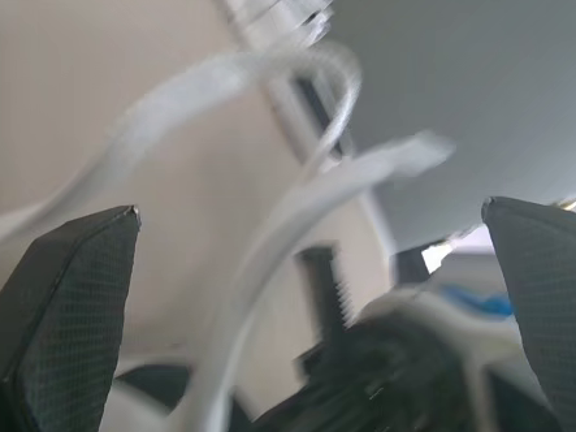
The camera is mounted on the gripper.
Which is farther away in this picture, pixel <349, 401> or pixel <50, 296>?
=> pixel <349, 401>
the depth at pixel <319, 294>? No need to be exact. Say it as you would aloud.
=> one hundred eighty-nine millimetres
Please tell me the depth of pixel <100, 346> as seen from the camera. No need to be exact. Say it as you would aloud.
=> seventy-eight millimetres
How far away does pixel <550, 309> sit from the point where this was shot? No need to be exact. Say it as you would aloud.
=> eighty-two millimetres
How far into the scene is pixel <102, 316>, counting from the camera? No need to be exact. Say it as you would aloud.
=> eighty millimetres
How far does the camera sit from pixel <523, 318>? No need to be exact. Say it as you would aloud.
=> ninety-one millimetres
